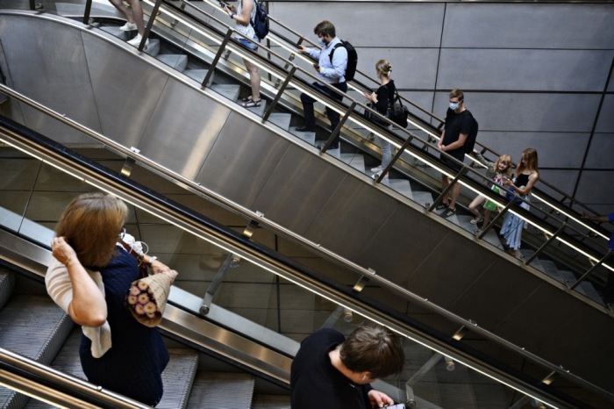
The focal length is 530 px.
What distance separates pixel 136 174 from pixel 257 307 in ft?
9.26

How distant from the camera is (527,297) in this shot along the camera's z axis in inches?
249

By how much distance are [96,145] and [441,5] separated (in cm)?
609

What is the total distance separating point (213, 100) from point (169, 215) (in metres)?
2.82

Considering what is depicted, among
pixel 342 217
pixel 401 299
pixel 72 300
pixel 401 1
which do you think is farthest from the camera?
pixel 401 1

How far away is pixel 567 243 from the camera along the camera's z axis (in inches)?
240

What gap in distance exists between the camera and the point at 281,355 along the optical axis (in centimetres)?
338

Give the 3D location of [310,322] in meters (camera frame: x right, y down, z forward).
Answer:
(0.02, 0.73, 3.29)

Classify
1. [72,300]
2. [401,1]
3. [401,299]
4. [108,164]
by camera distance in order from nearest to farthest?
[72,300], [108,164], [401,299], [401,1]

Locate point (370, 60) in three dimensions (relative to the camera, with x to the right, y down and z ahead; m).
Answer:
(0.99, -2.25, 8.27)

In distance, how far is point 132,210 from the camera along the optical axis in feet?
9.84

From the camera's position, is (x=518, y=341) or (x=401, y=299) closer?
(x=401, y=299)

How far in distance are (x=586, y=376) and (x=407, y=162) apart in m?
3.68

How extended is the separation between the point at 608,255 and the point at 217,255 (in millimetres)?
4878

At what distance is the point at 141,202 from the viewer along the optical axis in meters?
2.94

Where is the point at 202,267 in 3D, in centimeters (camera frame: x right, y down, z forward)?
(-64, 38, 322)

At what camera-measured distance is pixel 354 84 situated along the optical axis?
7504 mm

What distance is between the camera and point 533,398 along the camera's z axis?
12.0 feet

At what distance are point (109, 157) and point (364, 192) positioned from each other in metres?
2.94

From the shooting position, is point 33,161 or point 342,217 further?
point 342,217

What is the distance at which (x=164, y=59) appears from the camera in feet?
18.6

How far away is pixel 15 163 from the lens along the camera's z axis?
2.96 m

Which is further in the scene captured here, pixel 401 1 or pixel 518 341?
pixel 401 1
